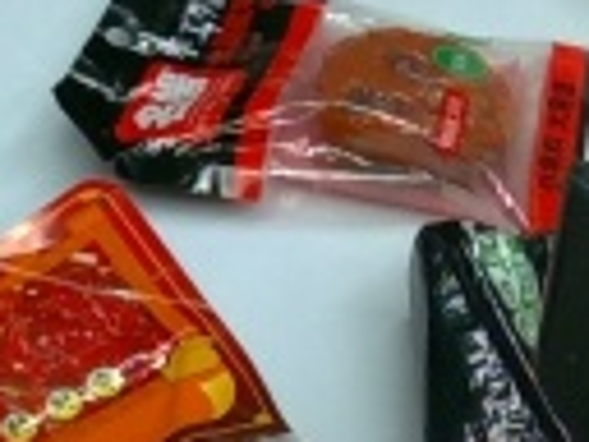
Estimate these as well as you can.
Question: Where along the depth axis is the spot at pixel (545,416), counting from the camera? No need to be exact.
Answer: 217 millimeters

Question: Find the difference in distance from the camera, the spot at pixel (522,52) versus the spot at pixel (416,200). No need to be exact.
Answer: 48 millimeters

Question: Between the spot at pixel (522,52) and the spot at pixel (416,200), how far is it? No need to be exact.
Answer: 79 millimeters

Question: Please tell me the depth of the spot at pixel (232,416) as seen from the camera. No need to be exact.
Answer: 228 millimeters

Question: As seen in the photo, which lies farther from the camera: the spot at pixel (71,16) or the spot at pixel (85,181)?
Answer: the spot at pixel (71,16)

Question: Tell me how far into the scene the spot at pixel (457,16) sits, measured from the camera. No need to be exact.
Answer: 370 millimeters

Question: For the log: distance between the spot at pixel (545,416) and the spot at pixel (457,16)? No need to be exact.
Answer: 190 millimeters

